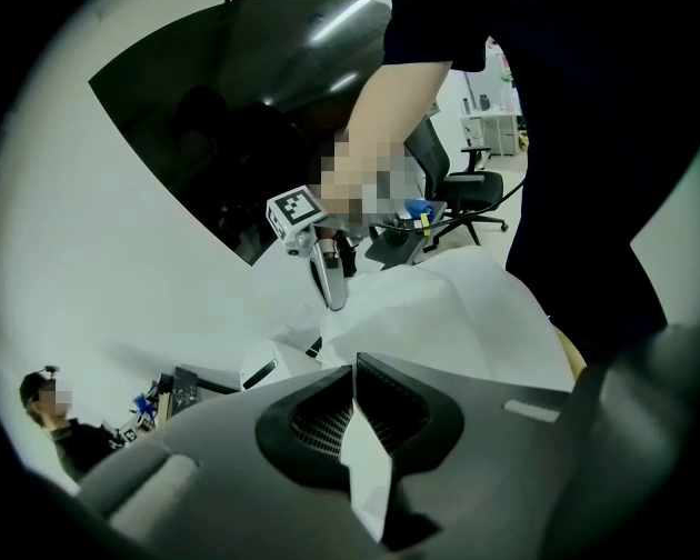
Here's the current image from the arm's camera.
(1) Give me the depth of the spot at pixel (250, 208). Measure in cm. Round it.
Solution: about 35 centimetres
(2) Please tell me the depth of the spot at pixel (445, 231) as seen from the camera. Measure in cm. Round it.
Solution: about 130 centimetres
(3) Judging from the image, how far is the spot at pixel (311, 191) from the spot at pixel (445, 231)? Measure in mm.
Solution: about 1407 millimetres
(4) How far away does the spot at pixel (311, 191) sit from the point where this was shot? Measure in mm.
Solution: about 235 millimetres
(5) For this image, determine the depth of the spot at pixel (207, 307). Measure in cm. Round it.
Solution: about 72 centimetres
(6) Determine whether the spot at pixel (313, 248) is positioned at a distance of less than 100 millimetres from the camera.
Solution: nope
